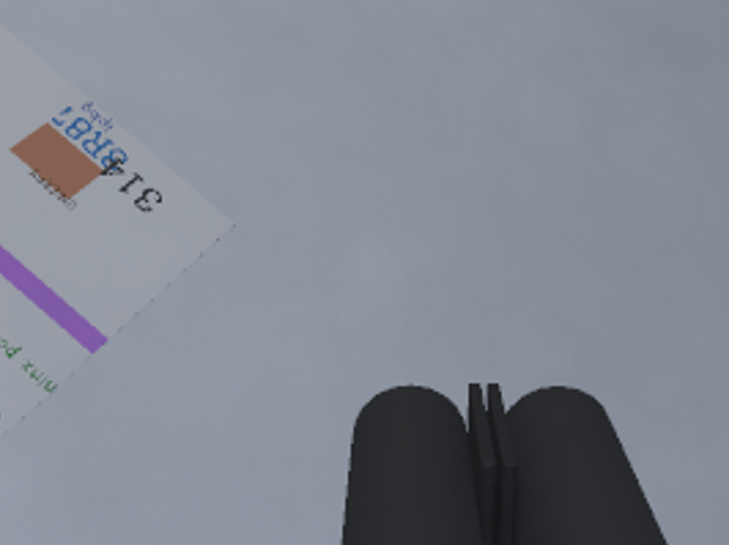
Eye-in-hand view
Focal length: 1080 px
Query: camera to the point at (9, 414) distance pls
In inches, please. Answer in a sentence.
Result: The distance between the lens and the point at (9, 414) is 12.9 inches.
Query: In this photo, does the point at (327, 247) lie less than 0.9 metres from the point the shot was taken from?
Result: Yes.
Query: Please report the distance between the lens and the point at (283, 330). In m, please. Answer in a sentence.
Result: The camera is separated from the point at (283, 330) by 0.371 metres.
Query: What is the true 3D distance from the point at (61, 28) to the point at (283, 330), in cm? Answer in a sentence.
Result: The distance from the point at (61, 28) to the point at (283, 330) is 14.1 centimetres.
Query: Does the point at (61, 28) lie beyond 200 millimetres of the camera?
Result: Yes.
